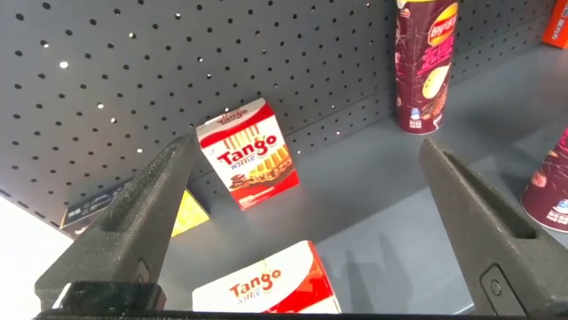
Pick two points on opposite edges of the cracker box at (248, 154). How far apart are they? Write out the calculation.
Physical span ≈ 9.5 cm
Edges: (215, 170), (283, 138)
Apparent span = √((283 - 215)² + (170 - 138)²) = 75 px
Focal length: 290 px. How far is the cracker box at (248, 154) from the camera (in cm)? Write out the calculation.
Depth = focal length × physical span / apparent span = 290 × 9.5 / 75 = 36.7 cm
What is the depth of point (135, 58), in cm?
30.0
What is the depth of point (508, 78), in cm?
50.3
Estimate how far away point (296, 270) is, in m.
0.20
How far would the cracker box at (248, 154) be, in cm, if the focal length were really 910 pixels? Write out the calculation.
Depth = focal length × physical span / apparent span = 910 × 9.5 / 75 = 115.3 cm
